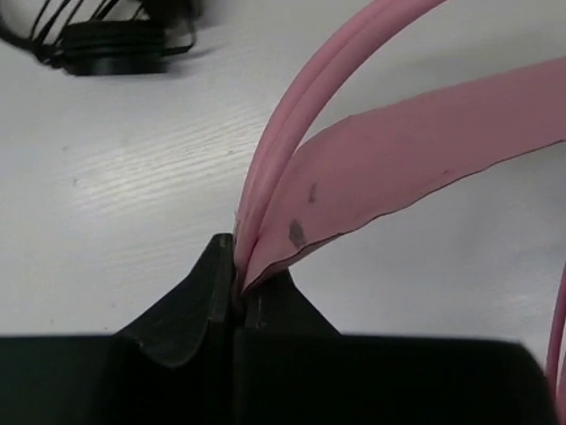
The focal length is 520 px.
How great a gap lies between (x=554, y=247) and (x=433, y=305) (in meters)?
0.095

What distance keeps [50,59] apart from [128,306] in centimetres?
18.7

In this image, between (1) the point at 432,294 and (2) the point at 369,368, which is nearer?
(2) the point at 369,368

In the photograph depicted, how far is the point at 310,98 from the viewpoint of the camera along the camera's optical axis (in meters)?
0.121

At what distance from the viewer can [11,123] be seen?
1.232 ft

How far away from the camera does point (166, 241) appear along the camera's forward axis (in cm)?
38.4

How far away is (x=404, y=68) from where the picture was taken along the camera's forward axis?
14.15 inches

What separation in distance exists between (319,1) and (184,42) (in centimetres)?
10.0

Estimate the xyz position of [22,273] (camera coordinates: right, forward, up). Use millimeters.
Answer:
(-201, 392, -47)

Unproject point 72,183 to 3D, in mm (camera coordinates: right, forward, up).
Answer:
(-158, 380, 22)

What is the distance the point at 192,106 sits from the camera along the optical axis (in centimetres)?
36.9

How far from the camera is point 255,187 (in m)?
0.123

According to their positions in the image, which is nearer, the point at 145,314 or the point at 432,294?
the point at 145,314

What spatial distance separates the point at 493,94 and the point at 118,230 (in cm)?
31.5

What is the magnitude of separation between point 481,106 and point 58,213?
0.340 m

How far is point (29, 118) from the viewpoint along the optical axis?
0.374 m

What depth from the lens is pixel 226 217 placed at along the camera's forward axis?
1.246 ft

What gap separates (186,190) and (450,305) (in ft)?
0.695

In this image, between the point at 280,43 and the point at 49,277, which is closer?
the point at 280,43

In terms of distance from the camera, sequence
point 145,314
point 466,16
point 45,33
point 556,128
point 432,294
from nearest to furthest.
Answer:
point 145,314 < point 556,128 < point 45,33 < point 466,16 < point 432,294

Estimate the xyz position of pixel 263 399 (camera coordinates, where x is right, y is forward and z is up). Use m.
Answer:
(-0.001, 0.032, -0.012)

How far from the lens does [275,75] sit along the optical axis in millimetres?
364

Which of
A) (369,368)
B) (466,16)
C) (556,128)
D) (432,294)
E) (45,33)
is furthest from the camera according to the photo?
(432,294)
